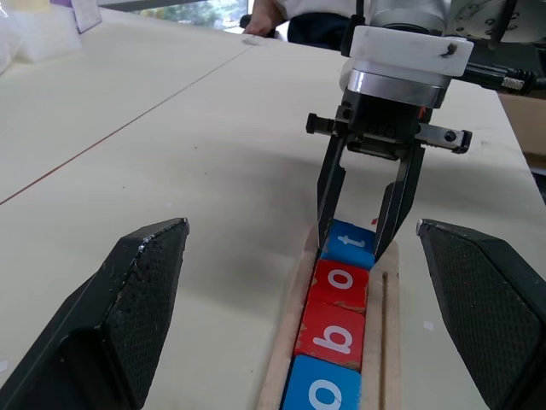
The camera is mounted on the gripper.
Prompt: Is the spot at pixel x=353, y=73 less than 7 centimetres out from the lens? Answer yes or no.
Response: no

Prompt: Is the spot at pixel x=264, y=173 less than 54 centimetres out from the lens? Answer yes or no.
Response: yes

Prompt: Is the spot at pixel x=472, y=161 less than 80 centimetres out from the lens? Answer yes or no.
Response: yes

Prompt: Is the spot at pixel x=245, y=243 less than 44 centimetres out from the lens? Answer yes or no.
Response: yes

